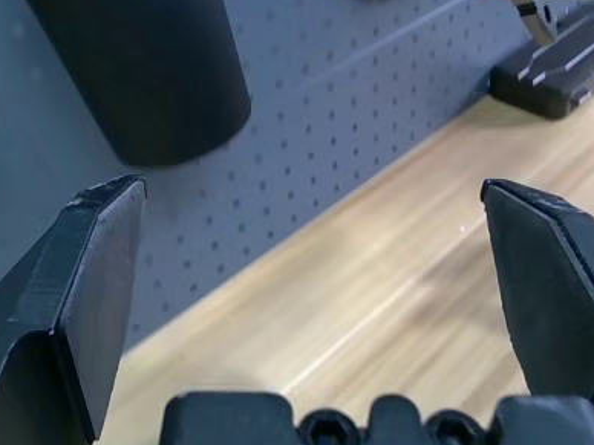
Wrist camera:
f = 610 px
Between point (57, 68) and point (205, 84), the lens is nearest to point (205, 84).
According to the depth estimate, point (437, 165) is 530 millimetres from the camera.
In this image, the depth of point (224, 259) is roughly 440 millimetres.
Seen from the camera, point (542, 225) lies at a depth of 102 millimetres.
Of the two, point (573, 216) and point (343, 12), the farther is point (343, 12).
